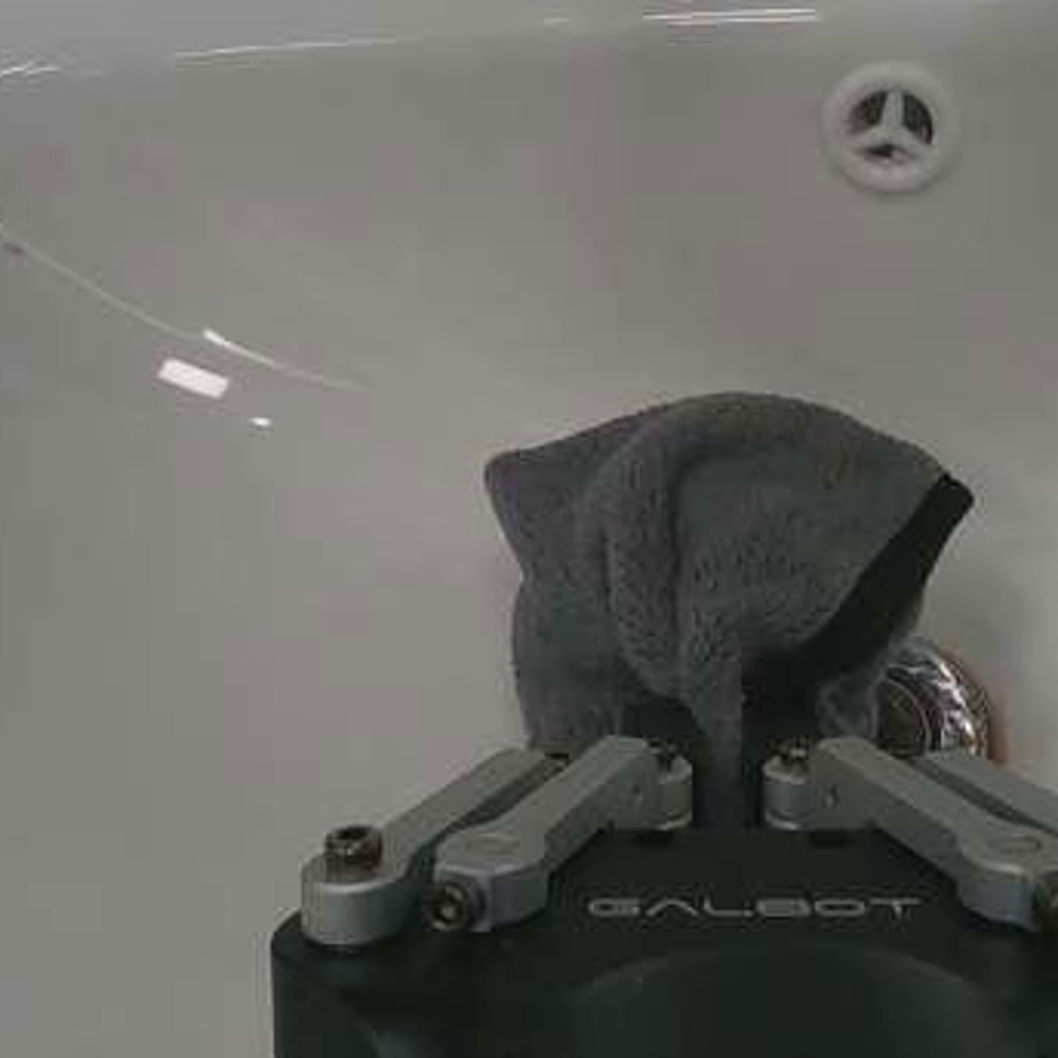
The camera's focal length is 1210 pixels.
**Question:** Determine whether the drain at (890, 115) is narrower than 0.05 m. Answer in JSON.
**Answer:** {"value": true}

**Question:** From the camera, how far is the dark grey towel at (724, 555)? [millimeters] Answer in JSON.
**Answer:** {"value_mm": 186}

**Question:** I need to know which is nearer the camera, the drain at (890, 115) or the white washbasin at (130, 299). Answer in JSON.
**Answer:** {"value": "drain"}

